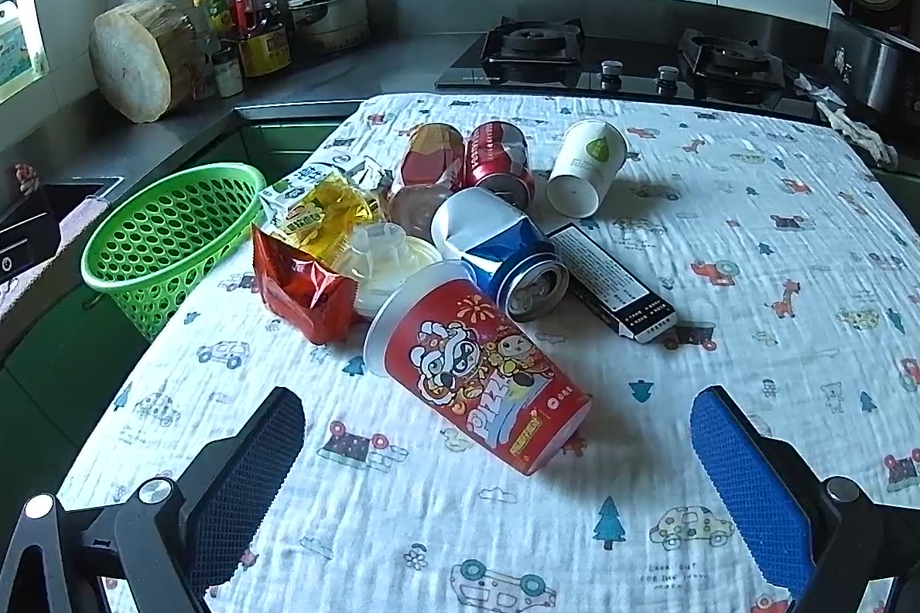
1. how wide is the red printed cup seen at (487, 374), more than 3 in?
no
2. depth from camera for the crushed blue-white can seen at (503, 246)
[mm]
Roughly 333 mm from the viewpoint.
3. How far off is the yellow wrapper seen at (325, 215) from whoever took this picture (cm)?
Depth: 37.5 cm.
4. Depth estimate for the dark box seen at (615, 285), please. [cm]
I'd say 34.8 cm.
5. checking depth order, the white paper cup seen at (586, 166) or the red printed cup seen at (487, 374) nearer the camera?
The nearer one is the red printed cup.
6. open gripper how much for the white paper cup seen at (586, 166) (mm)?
I'd estimate 57 mm.
